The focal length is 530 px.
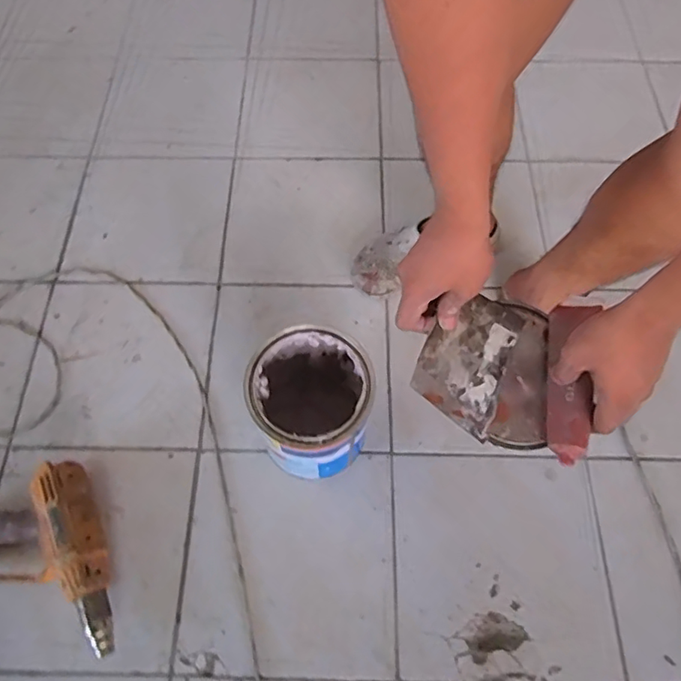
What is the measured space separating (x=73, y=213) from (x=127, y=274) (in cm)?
20.5

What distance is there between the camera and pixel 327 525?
81.6cm

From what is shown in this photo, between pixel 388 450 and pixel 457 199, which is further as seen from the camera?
pixel 388 450

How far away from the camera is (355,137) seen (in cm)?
114.5

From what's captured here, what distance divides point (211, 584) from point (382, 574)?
24.7 centimetres

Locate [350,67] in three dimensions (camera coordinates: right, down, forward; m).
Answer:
(0.024, -0.643, 1.239)

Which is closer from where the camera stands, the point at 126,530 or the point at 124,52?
the point at 126,530

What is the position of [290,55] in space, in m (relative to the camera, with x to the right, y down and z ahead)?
(-0.120, -0.685, 1.257)

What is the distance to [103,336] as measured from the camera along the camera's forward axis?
0.939 meters

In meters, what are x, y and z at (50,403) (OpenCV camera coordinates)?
(-0.485, 0.106, 0.884)

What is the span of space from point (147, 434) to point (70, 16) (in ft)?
3.816

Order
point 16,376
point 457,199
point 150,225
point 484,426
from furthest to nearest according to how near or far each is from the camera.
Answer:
point 150,225 → point 16,376 → point 484,426 → point 457,199

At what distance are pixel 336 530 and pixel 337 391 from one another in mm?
213

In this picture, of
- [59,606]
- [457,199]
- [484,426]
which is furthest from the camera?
[59,606]

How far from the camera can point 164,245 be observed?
1014 millimetres

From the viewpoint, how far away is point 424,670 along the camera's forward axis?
74.1 centimetres

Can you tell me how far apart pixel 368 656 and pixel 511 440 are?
1.367 feet

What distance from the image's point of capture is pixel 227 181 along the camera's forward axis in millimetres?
1086

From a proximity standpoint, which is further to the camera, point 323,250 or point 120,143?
point 120,143

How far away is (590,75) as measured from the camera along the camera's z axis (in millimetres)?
1189

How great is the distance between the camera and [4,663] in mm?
738

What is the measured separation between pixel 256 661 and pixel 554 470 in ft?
1.698

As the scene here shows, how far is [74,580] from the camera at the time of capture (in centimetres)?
71.5
